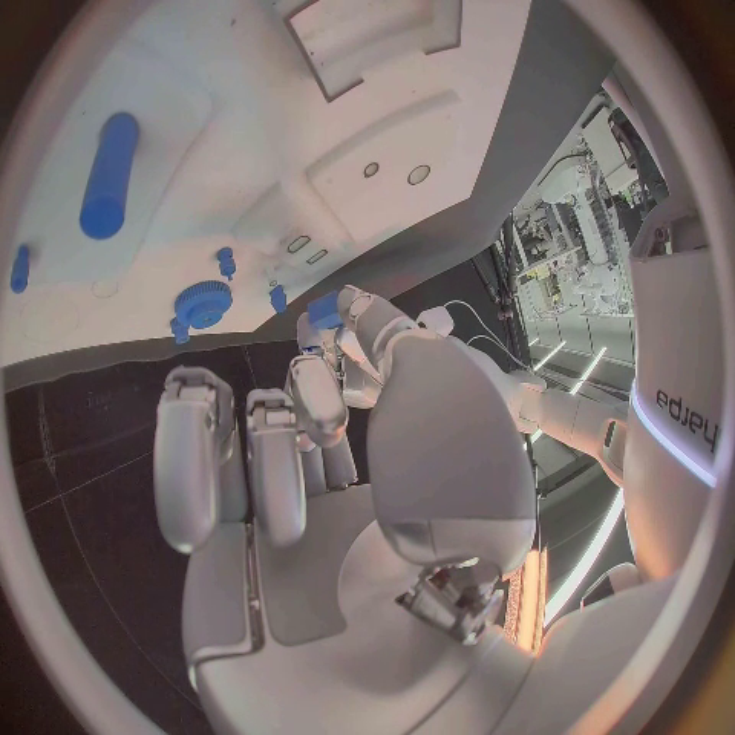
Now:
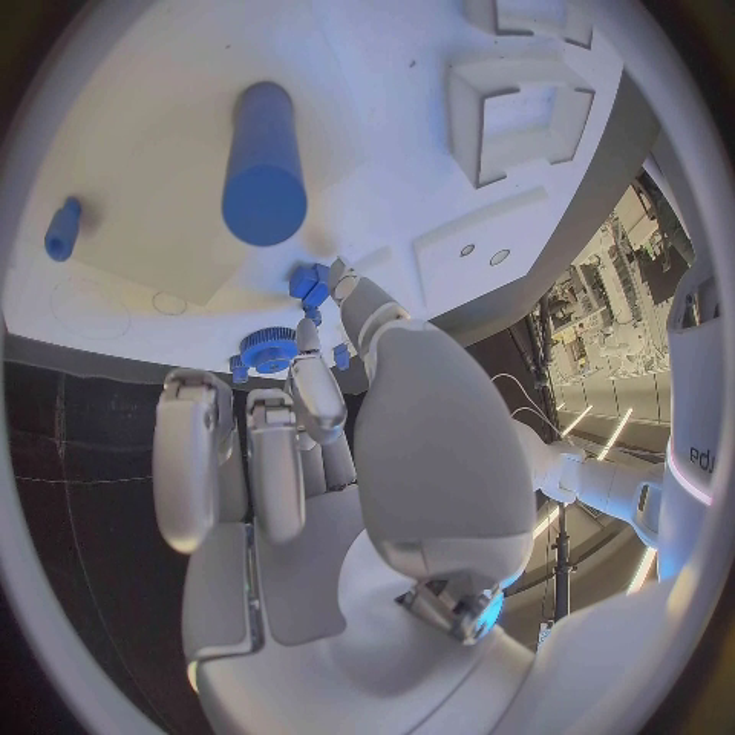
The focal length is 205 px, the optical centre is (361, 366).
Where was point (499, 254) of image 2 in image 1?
[418, 171]
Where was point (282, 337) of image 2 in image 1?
[210, 290]
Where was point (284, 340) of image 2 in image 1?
[212, 292]
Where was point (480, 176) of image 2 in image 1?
[327, 89]
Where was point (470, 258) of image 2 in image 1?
[379, 178]
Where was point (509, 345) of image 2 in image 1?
[472, 276]
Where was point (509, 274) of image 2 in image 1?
[445, 196]
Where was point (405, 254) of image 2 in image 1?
[302, 186]
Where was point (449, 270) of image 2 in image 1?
[359, 193]
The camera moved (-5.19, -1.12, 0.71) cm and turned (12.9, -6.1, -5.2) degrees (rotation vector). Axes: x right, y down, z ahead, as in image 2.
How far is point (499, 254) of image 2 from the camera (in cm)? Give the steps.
Same point in image 1: (418, 171)
Lens distortion: too large to triangulate
Depth by eye ≈ 15.4 cm
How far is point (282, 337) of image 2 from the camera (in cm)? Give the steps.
Same point in image 1: (210, 290)
Lens distortion: too large to triangulate
Depth by eye ≈ 17.3 cm
